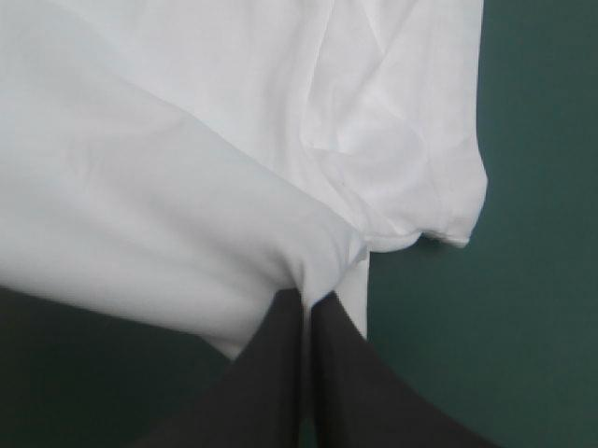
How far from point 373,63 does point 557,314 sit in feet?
0.462

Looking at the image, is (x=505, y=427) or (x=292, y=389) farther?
(x=505, y=427)

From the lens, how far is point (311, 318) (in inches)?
4.13

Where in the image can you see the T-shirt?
(188, 168)

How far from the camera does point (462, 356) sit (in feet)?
0.683

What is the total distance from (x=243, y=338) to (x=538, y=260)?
14.4 cm

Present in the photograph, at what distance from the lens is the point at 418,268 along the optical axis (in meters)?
0.214

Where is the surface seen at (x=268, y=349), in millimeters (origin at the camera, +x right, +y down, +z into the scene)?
(-6, 28, 88)

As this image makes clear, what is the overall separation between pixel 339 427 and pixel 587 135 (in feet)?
0.706

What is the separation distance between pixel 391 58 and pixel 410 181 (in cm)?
6.0

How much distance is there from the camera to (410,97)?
0.214m

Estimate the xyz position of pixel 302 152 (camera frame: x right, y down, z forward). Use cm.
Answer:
(0.2, -2.1, 19.1)

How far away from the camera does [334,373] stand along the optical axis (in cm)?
8.0

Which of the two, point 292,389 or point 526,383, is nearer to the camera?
point 292,389

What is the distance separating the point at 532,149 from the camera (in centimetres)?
22.2

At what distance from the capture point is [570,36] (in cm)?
23.1

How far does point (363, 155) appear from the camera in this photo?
19.9 cm
